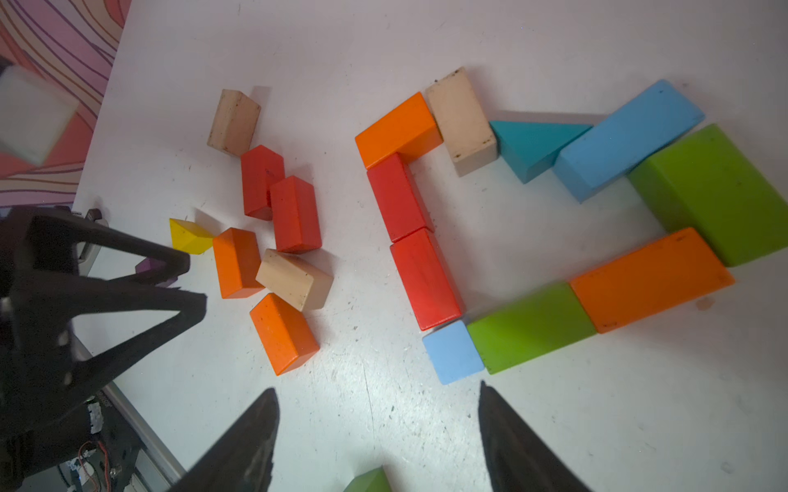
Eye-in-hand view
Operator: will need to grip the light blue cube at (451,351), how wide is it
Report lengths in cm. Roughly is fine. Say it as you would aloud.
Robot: Three centimetres.
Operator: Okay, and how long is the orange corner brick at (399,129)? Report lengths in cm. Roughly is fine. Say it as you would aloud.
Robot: Six centimetres.
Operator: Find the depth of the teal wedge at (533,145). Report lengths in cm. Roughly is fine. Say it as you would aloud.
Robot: Seventeen centimetres.
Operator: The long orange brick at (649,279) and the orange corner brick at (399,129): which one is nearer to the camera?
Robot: The long orange brick.
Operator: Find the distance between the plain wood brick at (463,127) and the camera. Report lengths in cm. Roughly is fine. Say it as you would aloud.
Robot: Nineteen centimetres.
